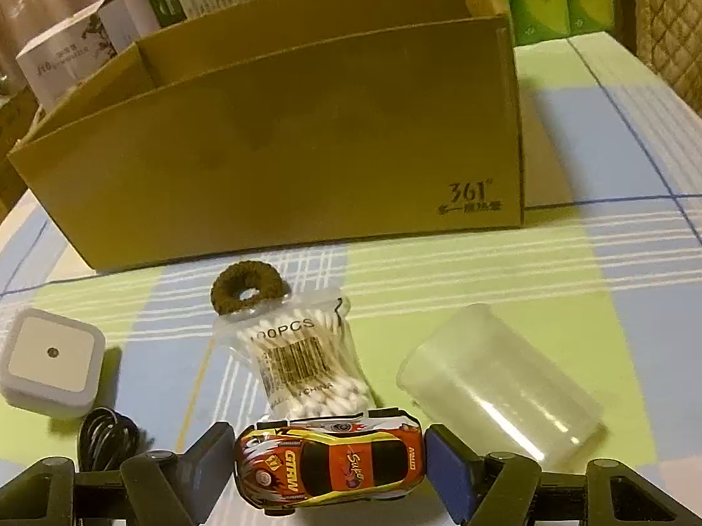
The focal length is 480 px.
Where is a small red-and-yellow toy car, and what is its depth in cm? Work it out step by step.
Position in the image: (328, 468)
Opposite edges: (234, 473), (424, 452)
Span in the image = √((424 - 234)² + (473 - 452)²) = 191 px
Actual span ≈ 5.3 cm
Distance from the camera = focal length × actual span / span in the image = 480 × 5.3 / 191 = 13.3 cm
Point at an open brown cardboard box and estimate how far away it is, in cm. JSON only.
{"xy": [294, 136], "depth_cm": 23.9}
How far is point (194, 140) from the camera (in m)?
0.248
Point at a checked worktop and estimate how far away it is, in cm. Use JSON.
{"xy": [647, 326], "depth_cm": 19.8}
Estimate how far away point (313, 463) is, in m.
0.123
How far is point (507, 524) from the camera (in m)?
0.069
